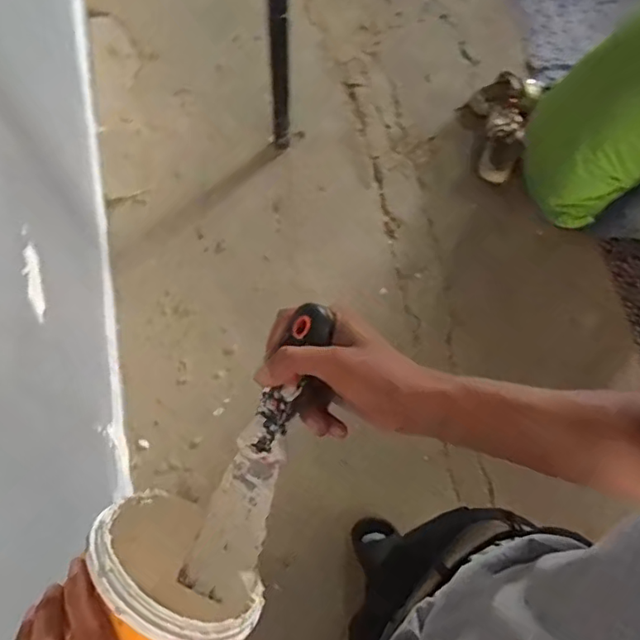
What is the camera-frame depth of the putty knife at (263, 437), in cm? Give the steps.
Edge pixels: (332, 309), (208, 598)
Physical size across the line of sight ≈ 21.4 cm
Size in the image = √((332 - 208)² + (598 - 309)²) = 314 px
Focal length ≈ 570 px
Depth = focal length × physical size / size in the image = 570 × 21.4 / 314 = 38.8 cm
